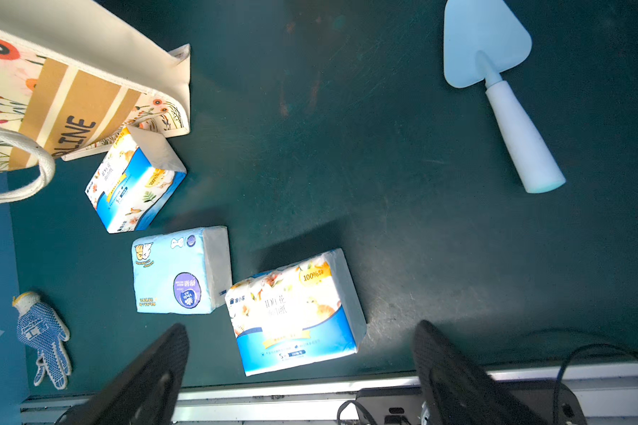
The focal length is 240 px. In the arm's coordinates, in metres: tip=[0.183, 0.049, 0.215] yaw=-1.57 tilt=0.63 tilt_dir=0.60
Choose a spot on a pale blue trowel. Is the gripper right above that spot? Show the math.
Pale blue trowel: at (501, 93)
Where the gripper would land: (362, 255)
Error right in the picture ≈ 0.131 m
Error up in the picture ≈ 0.154 m
Picture right, in the arm's axes = (cos(yaw), sin(yaw)) = (cos(-1.57), sin(-1.57)) = (0.001, -1.000)
Picture up, in the arm's axes = (-sin(yaw), cos(yaw)) = (1.000, 0.001)
Move = error right * picture right + error up * picture up = 0.131 * (0.001, -1.000) + 0.154 * (1.000, 0.001) = (0.154, -0.131) m
Target = tip + move = (0.183, 0.049) + (0.154, -0.131) = (0.337, -0.082) m
Length of the move = sqrt(0.154^2 + (-0.131)^2) = 0.202 m
Lined up (within 0.02 m)? 0.202 >= 0.02, so no
